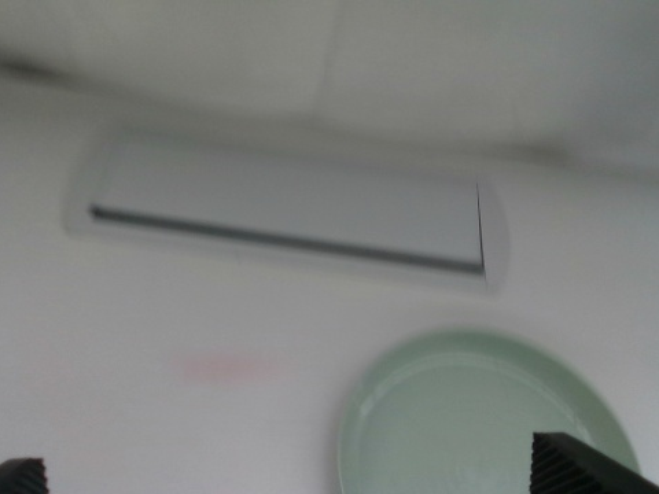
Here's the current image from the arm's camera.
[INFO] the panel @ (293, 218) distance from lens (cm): 48.0
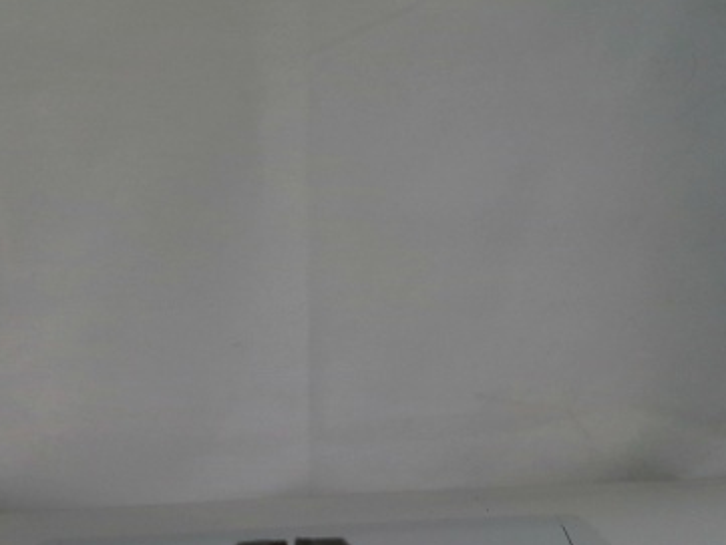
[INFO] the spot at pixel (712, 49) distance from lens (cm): 51.7
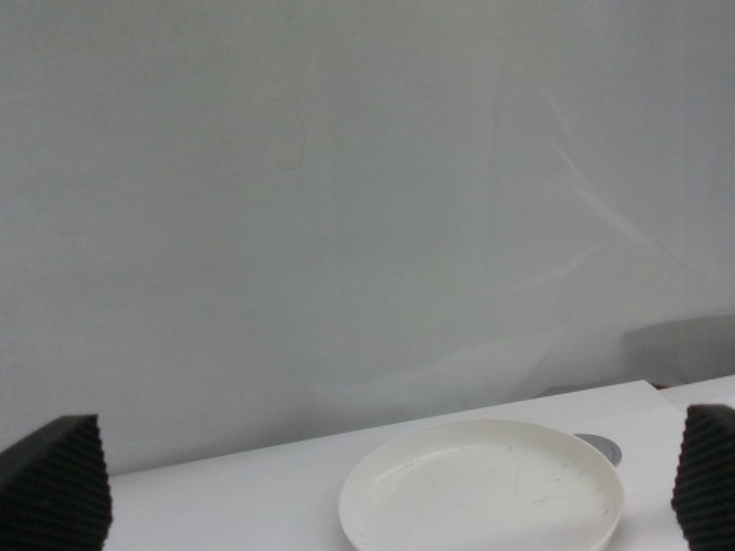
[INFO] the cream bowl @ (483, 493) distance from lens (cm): 48.8
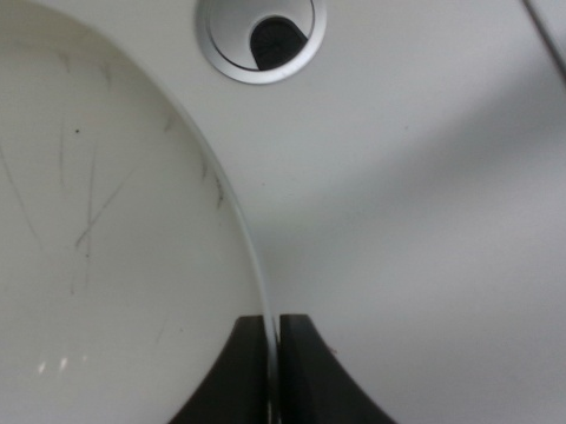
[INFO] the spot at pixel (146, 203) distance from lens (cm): 13.6
